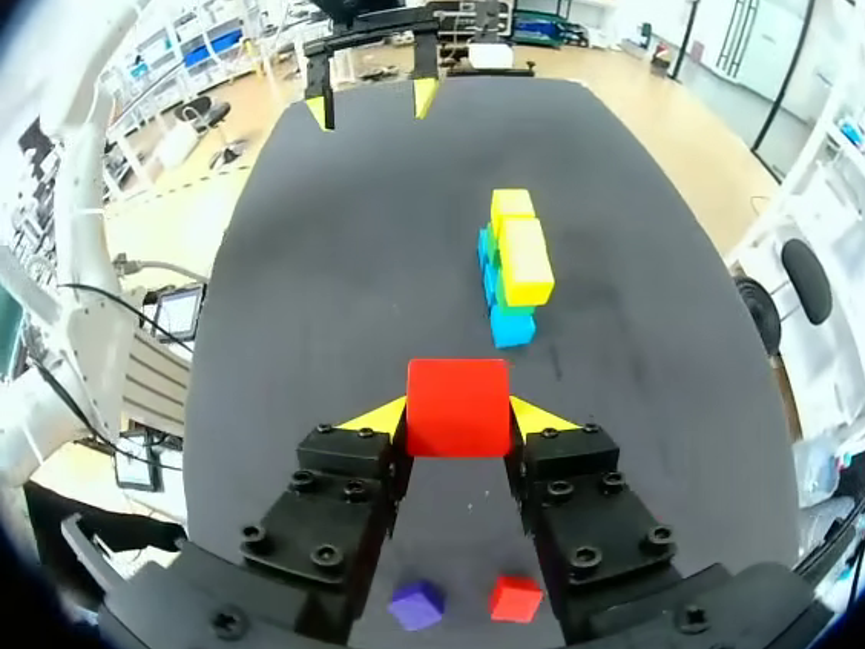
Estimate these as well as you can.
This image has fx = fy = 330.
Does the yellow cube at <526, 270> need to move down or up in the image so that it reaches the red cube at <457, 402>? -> down
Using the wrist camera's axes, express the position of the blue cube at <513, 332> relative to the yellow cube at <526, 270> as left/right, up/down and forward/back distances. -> left by 0.004 metres / down by 0.049 metres / forward by 0.042 metres
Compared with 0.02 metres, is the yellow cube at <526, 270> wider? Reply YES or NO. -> YES
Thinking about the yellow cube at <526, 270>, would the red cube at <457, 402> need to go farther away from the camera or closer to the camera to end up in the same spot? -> farther
